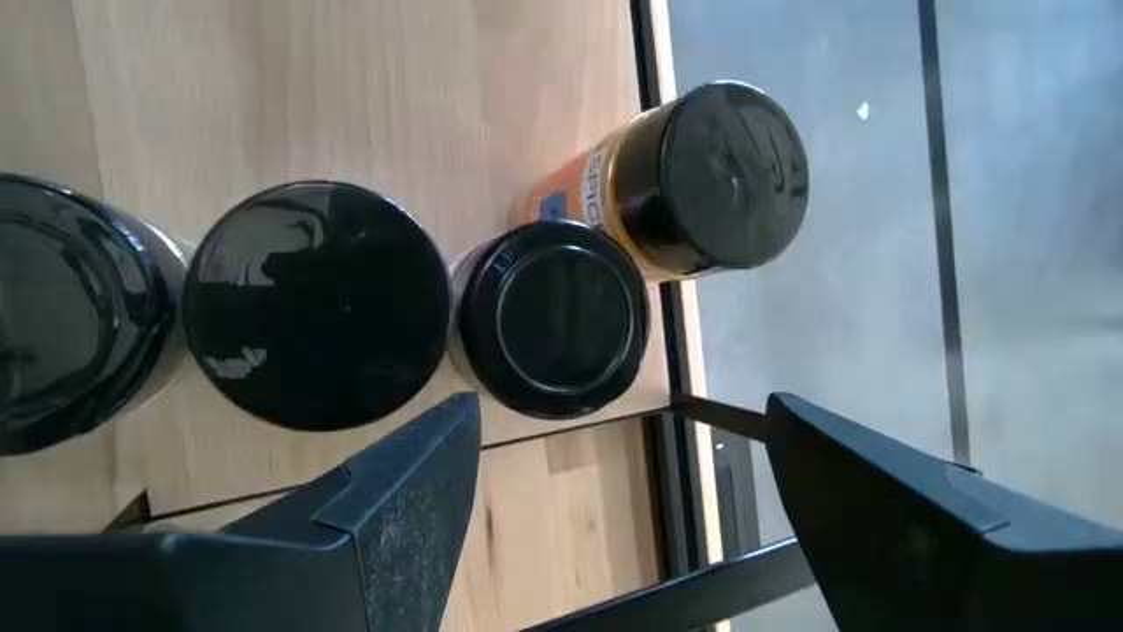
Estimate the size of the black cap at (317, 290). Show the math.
Physical size ≈ 4.4 cm
Opposite edges: (317, 181), (317, 429)
Size in pixels = 429 - 181 = 248 px
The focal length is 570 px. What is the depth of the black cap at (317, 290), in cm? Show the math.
Distance = focal length · physical size / size in pixels = 570 · 4.4 / 248 = 10.1 cm
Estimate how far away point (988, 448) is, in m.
1.694
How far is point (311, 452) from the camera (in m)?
0.205
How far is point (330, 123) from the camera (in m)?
0.198
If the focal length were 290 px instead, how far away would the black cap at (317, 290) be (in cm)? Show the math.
Distance = focal length · physical size / size in pixels = 290 · 4.4 / 248 = 5.1 cm
